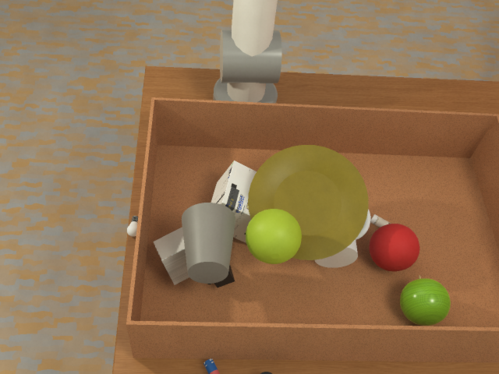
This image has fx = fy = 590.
How distant is the cup at pixel 208,241 from the plate at pixel 313,197?
A: 20 cm B: 13 cm
A
Which sits closer to the camera, the plate at pixel 313,197 or the cup at pixel 208,241, in this frame?
A: the cup B: the plate
A
Distance from point 382,361 to the cube at pixel 173,255?
A: 109 cm B: 35 cm C: 61 cm
B
In this photo, does point 117,265 lie less than 90 cm from the point the shot was taken from?
A: No B: Yes
A
